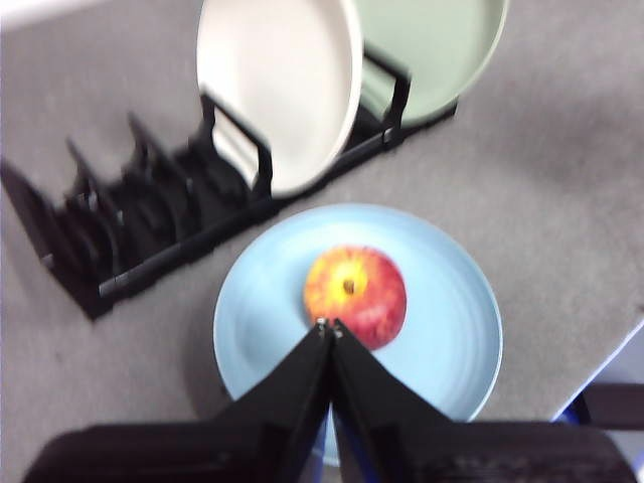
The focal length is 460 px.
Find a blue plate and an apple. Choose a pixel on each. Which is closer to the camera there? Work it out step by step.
Blue plate: pixel (444, 354), depth ≈ 32.8 cm
Apple: pixel (354, 286), depth ≈ 28.6 cm
Compare the depths: 28.6 < 32.8
Closer: apple
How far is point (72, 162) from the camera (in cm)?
45.5
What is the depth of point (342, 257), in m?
0.298
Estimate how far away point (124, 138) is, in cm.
47.8
